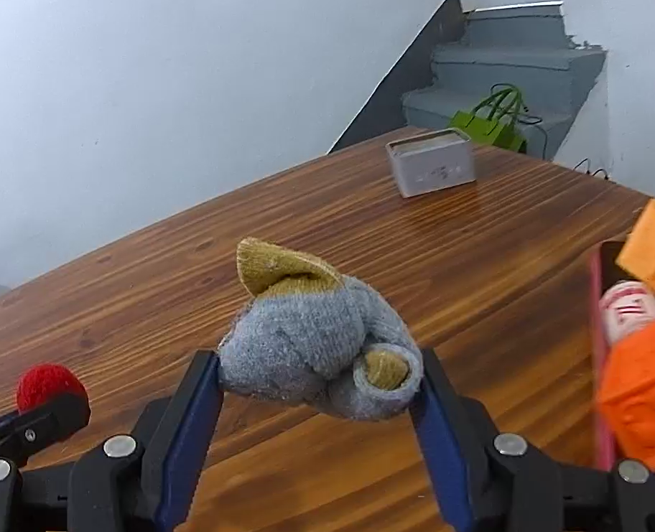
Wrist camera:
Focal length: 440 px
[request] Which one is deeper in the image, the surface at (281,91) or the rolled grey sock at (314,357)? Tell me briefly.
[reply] The surface at (281,91), I'd say.
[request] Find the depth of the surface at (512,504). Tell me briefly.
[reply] About 6.2 centimeters.
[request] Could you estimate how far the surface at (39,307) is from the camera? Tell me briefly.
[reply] About 61.0 centimeters.
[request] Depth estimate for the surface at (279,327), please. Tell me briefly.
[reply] 10.0 centimeters from the camera.
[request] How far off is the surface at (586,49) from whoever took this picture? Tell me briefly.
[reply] Roughly 123.3 centimeters.
